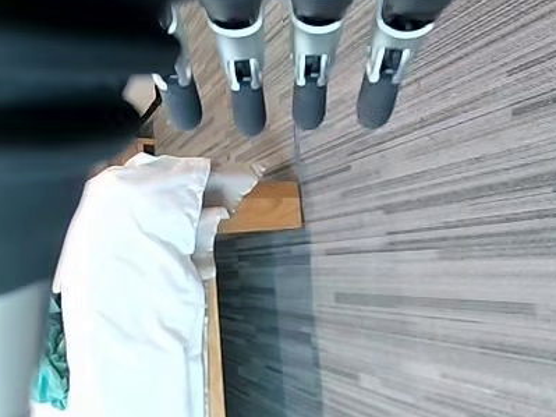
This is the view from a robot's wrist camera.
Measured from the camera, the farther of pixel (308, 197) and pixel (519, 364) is pixel (308, 197).
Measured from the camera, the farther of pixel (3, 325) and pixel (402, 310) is pixel (402, 310).
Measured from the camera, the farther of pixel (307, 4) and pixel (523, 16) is pixel (523, 16).
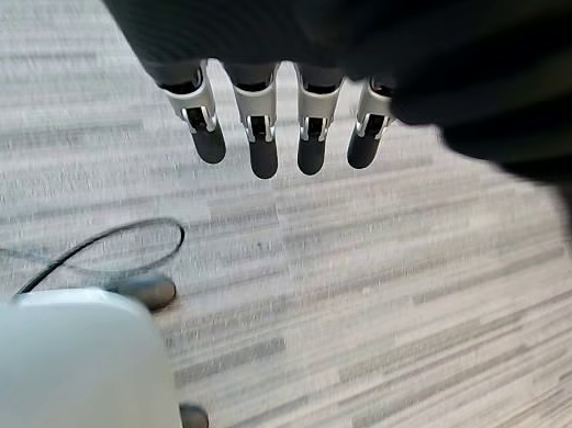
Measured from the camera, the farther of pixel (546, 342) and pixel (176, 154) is pixel (546, 342).
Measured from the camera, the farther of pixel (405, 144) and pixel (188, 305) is pixel (405, 144).
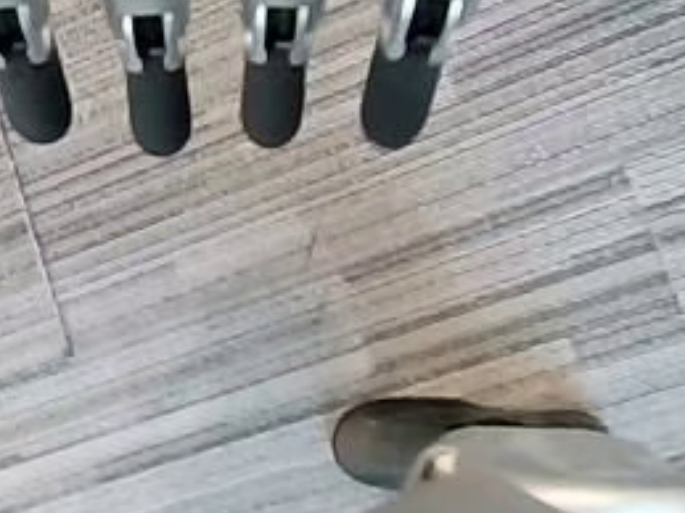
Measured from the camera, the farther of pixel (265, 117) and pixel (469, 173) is pixel (469, 173).
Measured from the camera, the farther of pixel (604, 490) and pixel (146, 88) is pixel (604, 490).
